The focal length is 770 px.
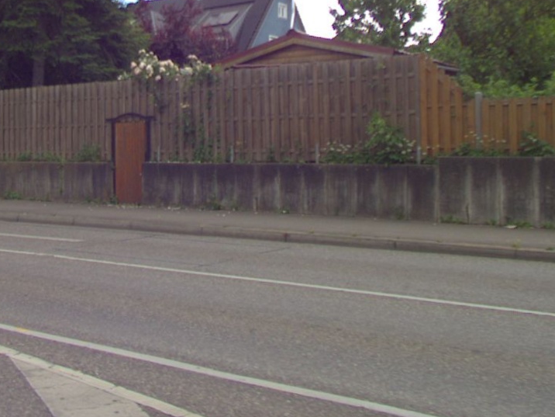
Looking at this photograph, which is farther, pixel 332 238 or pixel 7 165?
pixel 7 165

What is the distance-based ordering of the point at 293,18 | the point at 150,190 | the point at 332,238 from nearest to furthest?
the point at 332,238, the point at 150,190, the point at 293,18

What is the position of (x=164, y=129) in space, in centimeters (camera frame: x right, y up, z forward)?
(-245, 166, 1665)

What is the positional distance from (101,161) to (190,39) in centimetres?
1208

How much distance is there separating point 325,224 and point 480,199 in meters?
2.45

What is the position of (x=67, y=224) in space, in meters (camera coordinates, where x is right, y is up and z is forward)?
(-3.90, -0.31, 14.04)

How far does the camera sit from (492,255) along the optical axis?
10326mm

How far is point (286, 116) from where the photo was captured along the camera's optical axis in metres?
15.1

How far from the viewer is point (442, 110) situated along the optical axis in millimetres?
13640

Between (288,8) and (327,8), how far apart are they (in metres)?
34.0

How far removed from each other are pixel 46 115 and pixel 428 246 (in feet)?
36.6

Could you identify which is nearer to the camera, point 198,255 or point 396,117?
point 198,255

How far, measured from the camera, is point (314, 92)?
14.7m

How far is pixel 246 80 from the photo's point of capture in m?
15.5

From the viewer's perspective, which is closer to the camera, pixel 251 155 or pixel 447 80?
pixel 447 80

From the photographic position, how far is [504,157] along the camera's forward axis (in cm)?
1320

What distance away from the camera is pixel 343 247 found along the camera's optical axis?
1128 cm

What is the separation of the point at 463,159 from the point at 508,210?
1.02 metres

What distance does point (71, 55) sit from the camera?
19.5 metres

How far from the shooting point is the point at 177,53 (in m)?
28.1

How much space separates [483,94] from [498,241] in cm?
331

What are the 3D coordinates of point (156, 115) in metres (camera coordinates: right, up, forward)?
(-2.64, 1.97, 16.74)

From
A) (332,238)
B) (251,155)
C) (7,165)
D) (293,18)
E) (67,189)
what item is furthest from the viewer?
(293,18)
